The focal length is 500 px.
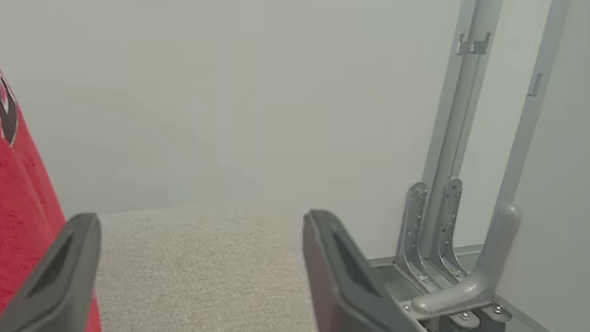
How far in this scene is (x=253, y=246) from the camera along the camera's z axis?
46.1cm

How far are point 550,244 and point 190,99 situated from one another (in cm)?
59.0

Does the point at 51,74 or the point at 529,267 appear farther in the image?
the point at 529,267

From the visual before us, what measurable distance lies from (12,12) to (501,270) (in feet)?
2.86

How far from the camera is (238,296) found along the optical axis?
376 millimetres

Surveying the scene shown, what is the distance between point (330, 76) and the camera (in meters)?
0.85

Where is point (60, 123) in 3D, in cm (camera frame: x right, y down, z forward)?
(-34.2, -6.4, 69.5)

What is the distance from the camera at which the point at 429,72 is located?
0.92 metres

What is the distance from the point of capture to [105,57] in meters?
0.69

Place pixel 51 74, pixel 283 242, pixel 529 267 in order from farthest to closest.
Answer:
pixel 529 267, pixel 51 74, pixel 283 242

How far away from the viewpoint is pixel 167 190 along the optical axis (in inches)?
31.61

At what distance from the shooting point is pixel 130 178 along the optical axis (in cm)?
77.0

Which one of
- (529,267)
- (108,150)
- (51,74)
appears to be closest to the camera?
(51,74)

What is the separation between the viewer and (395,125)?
3.064ft

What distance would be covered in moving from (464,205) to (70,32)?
2.623 feet

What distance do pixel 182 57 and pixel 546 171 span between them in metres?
0.57

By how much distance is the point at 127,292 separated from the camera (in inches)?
14.03

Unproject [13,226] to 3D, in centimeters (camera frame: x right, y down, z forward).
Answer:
(-9.4, 2.0, 15.6)

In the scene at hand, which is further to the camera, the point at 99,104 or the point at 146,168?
the point at 146,168

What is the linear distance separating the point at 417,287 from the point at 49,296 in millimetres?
992

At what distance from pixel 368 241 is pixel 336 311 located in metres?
0.94

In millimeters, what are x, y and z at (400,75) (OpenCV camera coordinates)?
(170, -151, 898)

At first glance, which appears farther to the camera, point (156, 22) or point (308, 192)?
point (308, 192)
